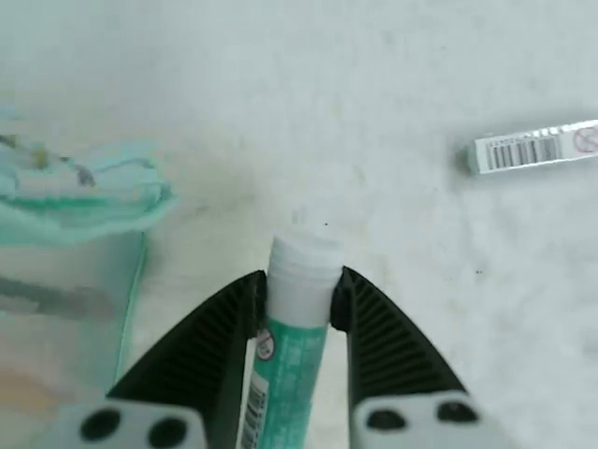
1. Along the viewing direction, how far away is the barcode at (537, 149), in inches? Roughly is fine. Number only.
8
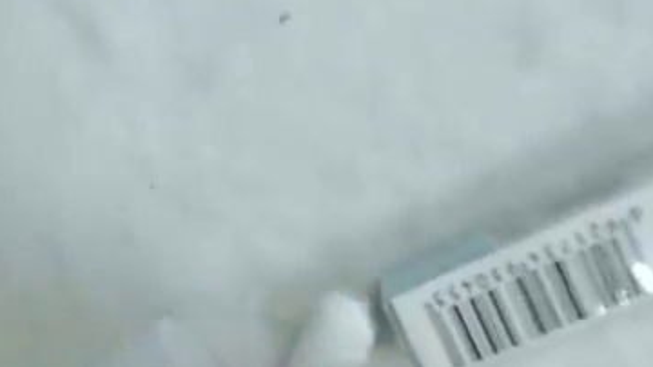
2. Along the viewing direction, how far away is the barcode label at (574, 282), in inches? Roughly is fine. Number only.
5
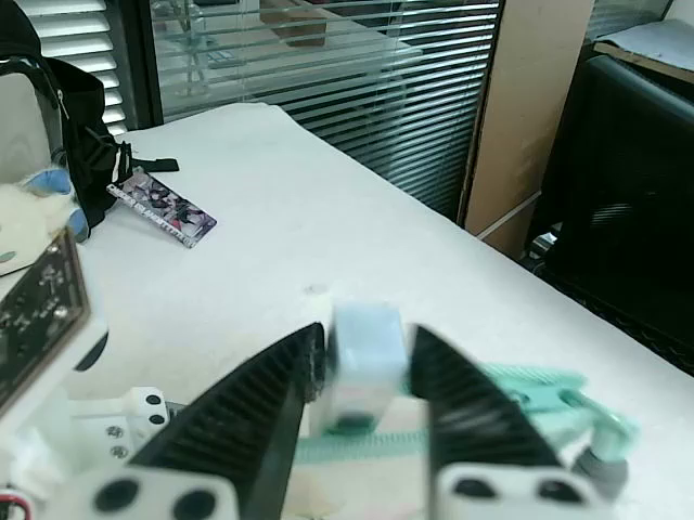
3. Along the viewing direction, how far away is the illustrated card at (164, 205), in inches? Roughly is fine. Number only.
19
